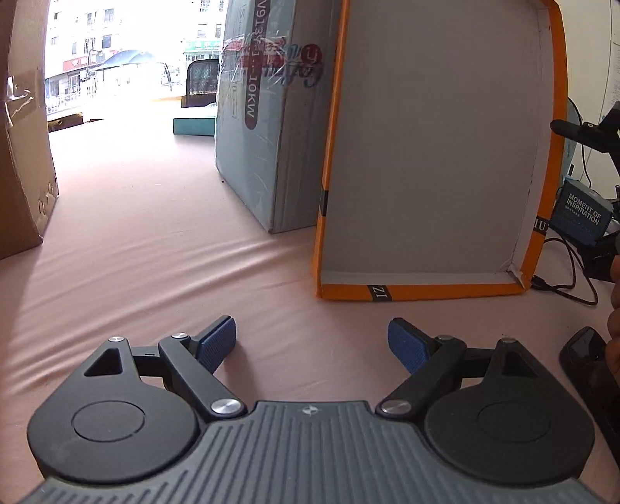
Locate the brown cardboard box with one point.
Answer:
(23, 155)

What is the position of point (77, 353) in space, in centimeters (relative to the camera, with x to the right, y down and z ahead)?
(-12.6, 5.4, 11.0)

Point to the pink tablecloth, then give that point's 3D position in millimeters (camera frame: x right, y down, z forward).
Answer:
(155,252), at (-113, -1, 188)

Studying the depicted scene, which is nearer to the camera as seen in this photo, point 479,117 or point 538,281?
point 479,117

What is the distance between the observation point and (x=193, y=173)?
0.306 m

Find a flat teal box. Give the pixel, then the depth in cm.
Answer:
(193, 126), 42.8 cm

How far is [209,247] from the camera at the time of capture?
20.2cm

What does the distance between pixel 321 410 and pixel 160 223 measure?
214 mm

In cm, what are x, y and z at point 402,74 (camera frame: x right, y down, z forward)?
(5.3, -10.3, 13.5)

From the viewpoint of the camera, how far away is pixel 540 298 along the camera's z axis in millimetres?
195

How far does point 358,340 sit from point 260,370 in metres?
0.056

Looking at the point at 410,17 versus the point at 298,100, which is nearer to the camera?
the point at 410,17

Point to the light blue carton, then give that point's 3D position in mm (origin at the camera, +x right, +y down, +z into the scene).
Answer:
(252,135), at (-46, -93, 211)

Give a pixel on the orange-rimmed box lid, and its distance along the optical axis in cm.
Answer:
[426,155], 16.0 cm

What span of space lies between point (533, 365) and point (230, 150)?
0.906ft

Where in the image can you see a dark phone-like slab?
(593, 372)

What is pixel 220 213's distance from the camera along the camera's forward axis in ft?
0.797

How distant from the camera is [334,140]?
0.494 feet

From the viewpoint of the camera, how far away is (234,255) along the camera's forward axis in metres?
0.198

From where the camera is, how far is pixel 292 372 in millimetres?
129

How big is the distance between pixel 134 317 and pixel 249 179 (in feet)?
0.481

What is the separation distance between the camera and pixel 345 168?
0.160 m

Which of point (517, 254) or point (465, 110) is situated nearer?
point (465, 110)
